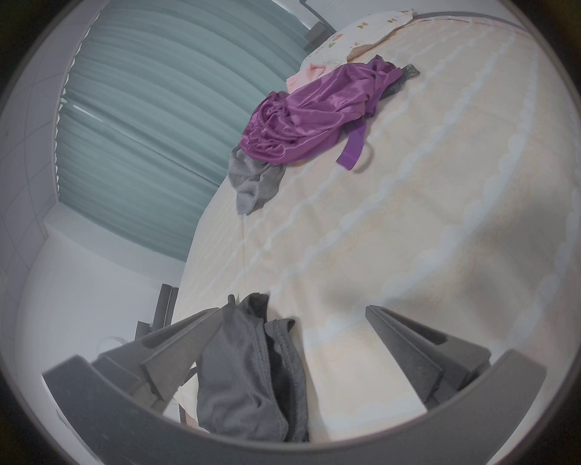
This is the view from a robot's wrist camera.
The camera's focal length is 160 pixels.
Which is further off, the surface at 294,208 or the surface at 340,371? Tell me briefly. -> The surface at 294,208 sits farther back.
Depth reading at the surface at 211,324? Tell me briefly. -> Roughly 7.4 cm from the viewpoint.
What distance is the surface at 410,134 from the camera at? Tell me briefly. -> I'd estimate 12.5 cm.
Measure the surface at 294,208 to the surface at 410,134, straight line. Tell me briefly. -> The distance is about 17.8 cm.
